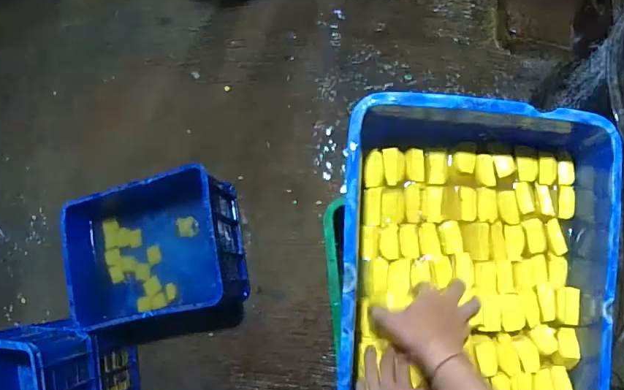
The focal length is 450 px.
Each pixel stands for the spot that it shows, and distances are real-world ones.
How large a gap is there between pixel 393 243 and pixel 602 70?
54.9 centimetres

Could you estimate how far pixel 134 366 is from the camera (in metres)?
1.311

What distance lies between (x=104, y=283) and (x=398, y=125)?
3.456ft

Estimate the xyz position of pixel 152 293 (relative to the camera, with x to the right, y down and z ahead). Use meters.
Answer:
(-0.491, 0.265, 1.276)

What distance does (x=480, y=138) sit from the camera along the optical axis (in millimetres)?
617

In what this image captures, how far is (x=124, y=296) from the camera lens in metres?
1.278

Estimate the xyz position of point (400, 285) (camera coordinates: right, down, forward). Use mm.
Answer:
(121, 124, 605)

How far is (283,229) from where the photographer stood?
4.432 ft

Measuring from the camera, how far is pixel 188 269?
49.56 inches

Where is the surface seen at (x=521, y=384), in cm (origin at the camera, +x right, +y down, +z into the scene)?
(28.4, 26.2, 53.5)

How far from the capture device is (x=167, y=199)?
4.262 ft

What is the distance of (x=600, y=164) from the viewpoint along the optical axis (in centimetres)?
53.1

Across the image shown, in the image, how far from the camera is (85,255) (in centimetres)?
125.9

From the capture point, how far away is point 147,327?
1.350 m
